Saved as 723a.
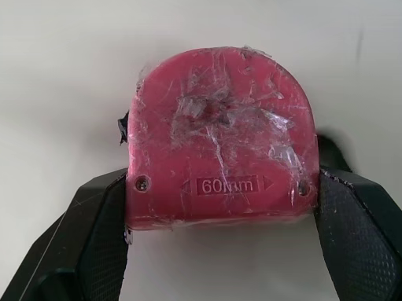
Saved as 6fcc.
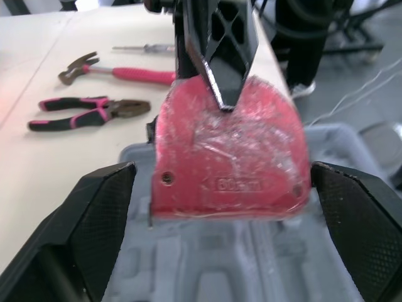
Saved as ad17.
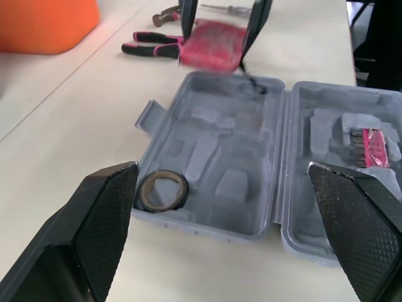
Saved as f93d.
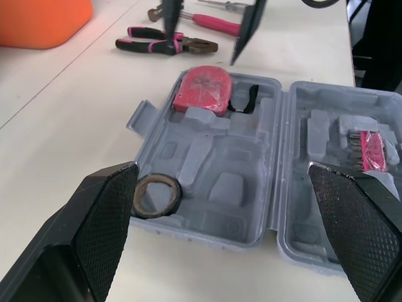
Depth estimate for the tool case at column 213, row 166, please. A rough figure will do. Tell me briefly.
About 23 cm.
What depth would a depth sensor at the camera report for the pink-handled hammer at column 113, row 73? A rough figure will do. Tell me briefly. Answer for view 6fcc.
Roughly 37 cm from the viewpoint.
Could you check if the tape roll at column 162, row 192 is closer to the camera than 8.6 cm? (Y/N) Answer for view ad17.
N
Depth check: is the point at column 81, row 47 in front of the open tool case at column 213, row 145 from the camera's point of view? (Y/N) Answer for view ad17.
N
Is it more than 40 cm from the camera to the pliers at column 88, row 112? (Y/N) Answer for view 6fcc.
N
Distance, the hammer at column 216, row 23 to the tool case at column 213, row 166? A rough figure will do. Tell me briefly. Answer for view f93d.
About 27 cm.
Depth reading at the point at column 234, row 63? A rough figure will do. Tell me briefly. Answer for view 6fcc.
Roughly 9 cm from the viewpoint.
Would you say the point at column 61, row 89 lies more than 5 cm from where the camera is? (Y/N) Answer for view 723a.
Y
